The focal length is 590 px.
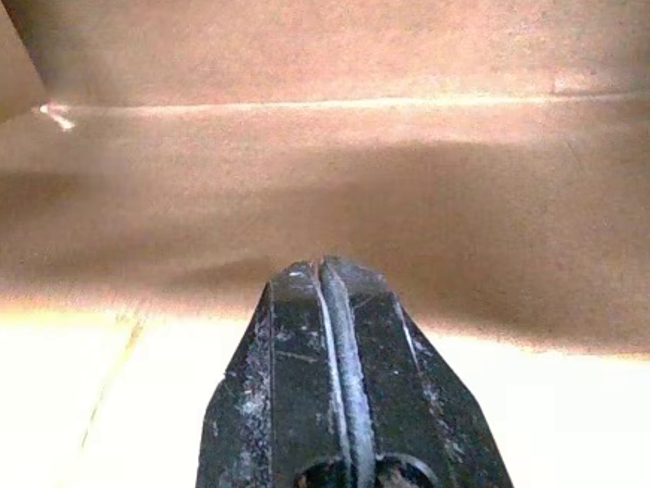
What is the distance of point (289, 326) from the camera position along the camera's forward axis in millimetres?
78

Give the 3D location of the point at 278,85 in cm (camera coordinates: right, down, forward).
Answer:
(-2.3, -7.7, 28.4)

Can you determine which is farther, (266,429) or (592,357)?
(592,357)

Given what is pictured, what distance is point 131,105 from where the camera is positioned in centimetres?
30.0

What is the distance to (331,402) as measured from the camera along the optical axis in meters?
0.067

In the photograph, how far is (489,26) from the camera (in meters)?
0.266

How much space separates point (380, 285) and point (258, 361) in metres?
0.022

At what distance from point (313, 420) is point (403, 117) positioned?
0.720 feet

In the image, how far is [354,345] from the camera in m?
0.074

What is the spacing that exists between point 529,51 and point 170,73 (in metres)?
0.171

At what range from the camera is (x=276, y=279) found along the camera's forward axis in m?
0.088

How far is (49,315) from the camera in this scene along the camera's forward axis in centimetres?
16.2

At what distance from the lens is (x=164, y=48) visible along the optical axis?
28.9 cm

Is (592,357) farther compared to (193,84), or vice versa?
(193,84)

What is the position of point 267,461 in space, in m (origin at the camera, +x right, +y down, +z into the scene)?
(-0.006, 0.022, 0.061)

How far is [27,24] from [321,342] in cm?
28.9

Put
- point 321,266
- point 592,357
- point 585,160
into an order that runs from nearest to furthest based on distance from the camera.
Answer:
point 321,266
point 592,357
point 585,160

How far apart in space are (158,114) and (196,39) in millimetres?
42

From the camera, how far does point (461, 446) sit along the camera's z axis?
0.064 meters

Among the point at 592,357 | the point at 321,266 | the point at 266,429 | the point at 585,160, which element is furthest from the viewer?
the point at 585,160

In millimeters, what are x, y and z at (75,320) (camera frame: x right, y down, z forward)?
(-70, 22, 160)

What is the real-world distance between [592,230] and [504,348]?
0.214ft
